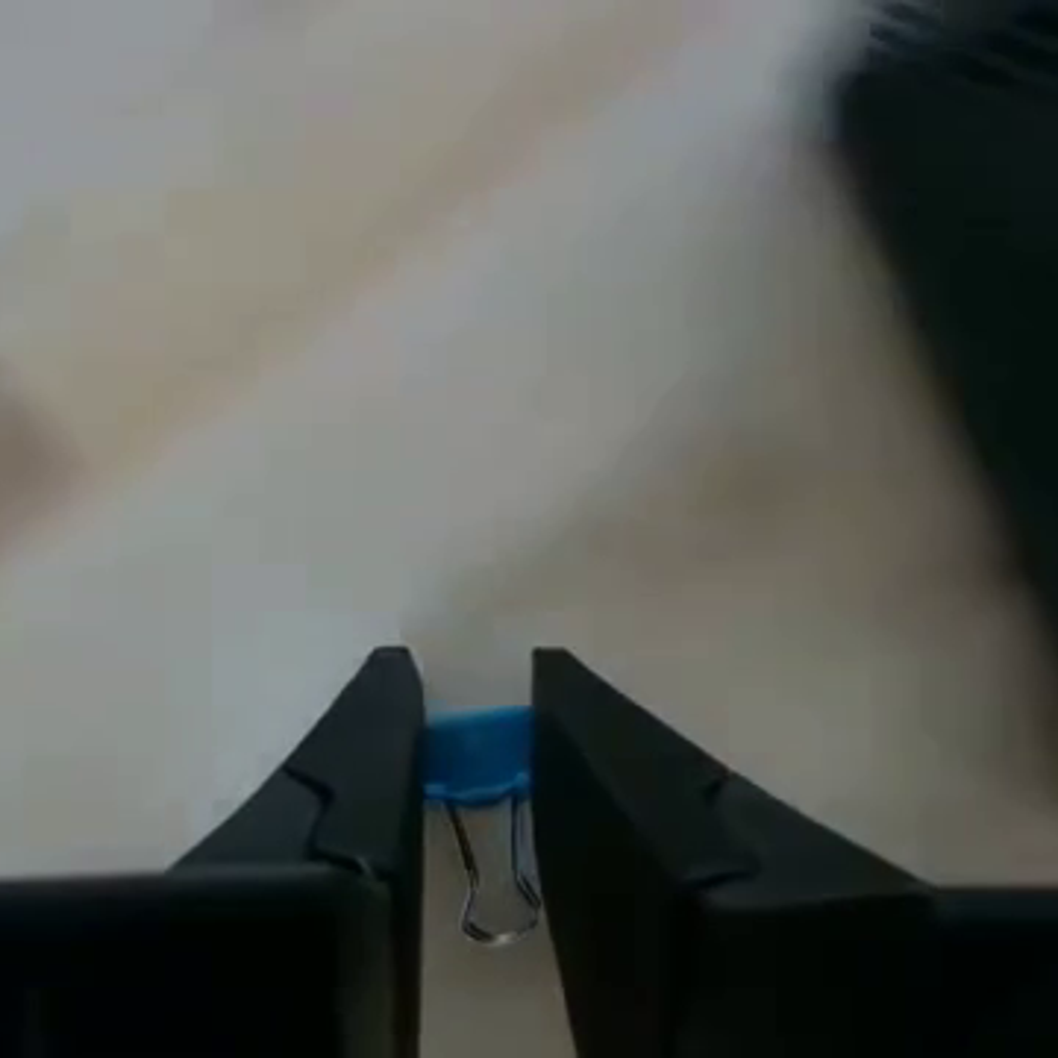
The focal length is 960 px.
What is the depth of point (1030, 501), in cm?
10.7
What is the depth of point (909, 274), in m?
0.12
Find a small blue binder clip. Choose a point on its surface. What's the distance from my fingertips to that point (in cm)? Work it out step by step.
Where the fingertips would meet: pixel (494, 704), depth: about 11.0 cm
Small blue binder clip: pixel (474, 739), depth: about 10.2 cm
Forward = object depth - fingertip depth = 10.2 - 11.0 = -0.8 cm
Right of the fingertips: about -0.3 cm
Down from the fingertips: about 0.2 cm
Straight-line distance = sqrt(forward^2 + right^2 + down^2) = sqrt((-0.8)^2 + (-0.3)^2 + 0.2^2) = 0.9 cm
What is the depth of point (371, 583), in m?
0.11
